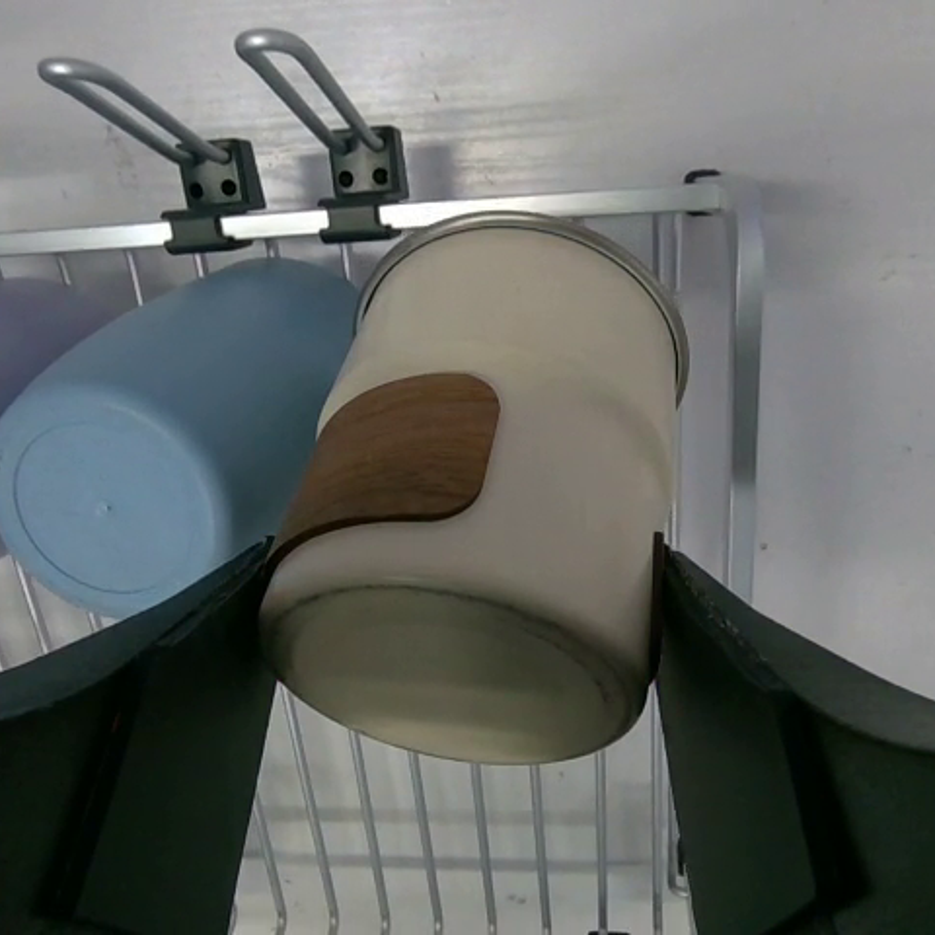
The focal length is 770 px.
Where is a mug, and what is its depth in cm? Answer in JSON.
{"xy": [458, 602], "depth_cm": 10.5}
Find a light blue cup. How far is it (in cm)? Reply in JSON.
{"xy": [150, 456], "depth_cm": 14.5}
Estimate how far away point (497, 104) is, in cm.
25.6
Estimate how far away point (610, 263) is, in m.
0.153
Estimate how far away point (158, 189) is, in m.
0.276
